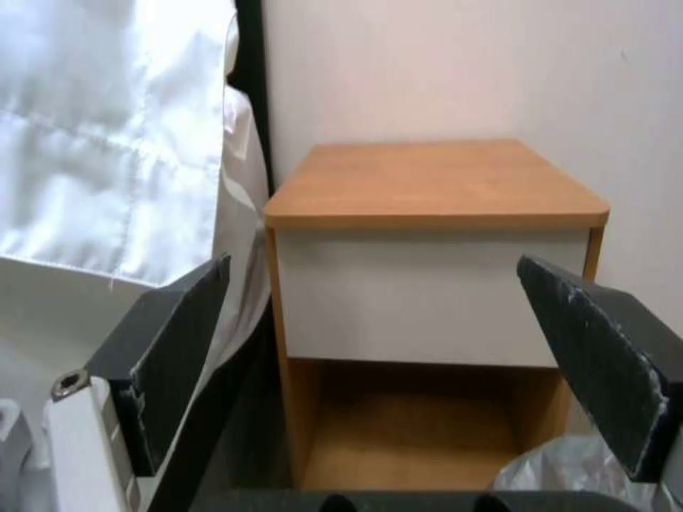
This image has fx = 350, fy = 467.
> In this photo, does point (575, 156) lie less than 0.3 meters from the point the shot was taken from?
No.
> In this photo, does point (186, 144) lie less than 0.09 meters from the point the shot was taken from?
No.
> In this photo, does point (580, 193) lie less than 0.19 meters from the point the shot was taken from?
No.
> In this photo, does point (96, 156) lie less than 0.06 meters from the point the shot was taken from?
No.
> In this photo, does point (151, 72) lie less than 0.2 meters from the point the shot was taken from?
Yes.
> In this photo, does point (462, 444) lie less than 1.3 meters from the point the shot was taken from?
Yes.
